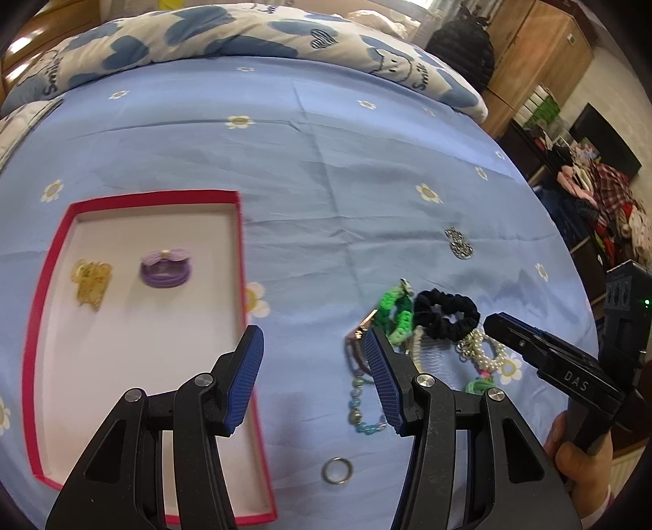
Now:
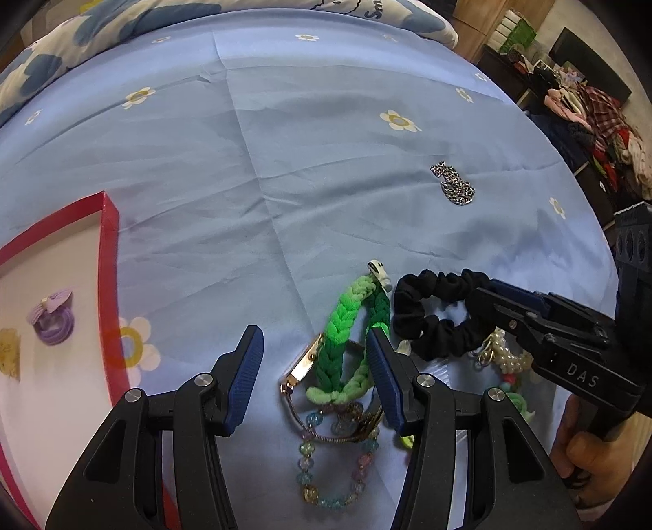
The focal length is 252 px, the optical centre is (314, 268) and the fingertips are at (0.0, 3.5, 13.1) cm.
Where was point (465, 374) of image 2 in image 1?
[455, 363]
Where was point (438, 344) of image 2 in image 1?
[441, 329]
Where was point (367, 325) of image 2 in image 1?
[398, 314]
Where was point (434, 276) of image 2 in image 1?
[438, 292]
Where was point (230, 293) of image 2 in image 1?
[320, 281]
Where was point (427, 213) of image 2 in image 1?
[438, 260]
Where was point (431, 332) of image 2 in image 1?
[436, 324]
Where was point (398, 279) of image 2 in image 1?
[418, 292]
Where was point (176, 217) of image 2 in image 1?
[283, 226]
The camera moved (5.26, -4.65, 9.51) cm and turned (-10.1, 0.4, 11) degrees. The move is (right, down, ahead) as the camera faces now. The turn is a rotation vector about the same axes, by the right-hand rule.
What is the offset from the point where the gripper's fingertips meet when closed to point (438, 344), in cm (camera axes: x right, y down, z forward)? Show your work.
In image 1: (441, 329)
Lens distortion: large, but it mostly cancels out here
With the camera's turn undone = (441, 329) rotated by (10.1, -0.4, -11) degrees = (441, 259)
Parallax in y = 259 - 344 = -85 px
Pixels from centre = 259 - 268 = -9 px
Depth = (focal length * move down - pixels from centre * move ahead) / parallax = (252 * (-4.65) - (-9) * 9.51) / (-85) = (-1171.8 - (-85.59)) / (-85) = -1086.21 / (-85) = 12.8 cm
Right of the camera ~ 7.2 cm
Down from the camera ~ 4.3 cm
Offset = (right, down, depth) - fingertips = (7.2, 4.3, 12.8) - (0.0, 3.5, 13.1) = (7.2, 0.8, -0.3) cm
Between the fingers? no
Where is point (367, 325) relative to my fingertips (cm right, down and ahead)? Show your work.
In image 1: (398, 314)
Lens distortion: small
With the camera's turn undone = (398, 314) rotated by (10.1, -0.4, -11) degrees = (398, 253)
Parallax in y = 253 - 325 = -72 px
Pixels from centre = 253 - 268 = -15 px
Depth = (focal length * move down - pixels from centre * move ahead) / parallax = (252 * (-4.65) - (-15) * 9.51) / (-72) = (-1171.8 - (-142.65)) / (-72) = -1029.15 / (-72) = 14.3 cm
Right of the camera = (x - centre x) * depth / focal length = (367 - 314) * 14.3 / 252 = 3.0 cm
Down from the camera = (y - centre y) * depth / focal length = (325 - 268) * 14.3 / 252 = 3.2 cm
Offset = (right, down, depth) - fingertips = (3.0, 3.2, 14.3) - (0.0, 3.5, 13.1) = (3.0, -0.3, 1.2) cm
Between the fingers? maybe
